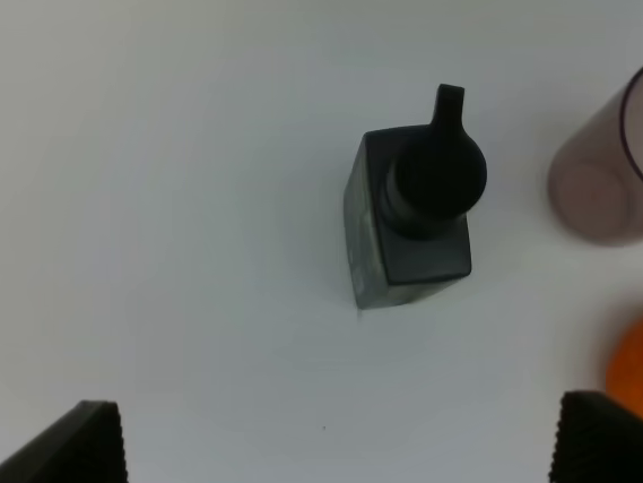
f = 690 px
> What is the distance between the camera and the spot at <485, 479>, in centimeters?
34 centimeters
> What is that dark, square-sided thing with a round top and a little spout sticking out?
It looks like a pump bottle, the kind used for soap or lotion.
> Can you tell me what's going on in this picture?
A dark square container with a round black top and a protruding spout stands on a pale surface between two black gripper fingers, with a translucent pinkish item and something orange at the right edge.
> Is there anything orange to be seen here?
Yes, something orange is partly visible at the right edge.
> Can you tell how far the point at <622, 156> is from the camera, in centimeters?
28 centimeters
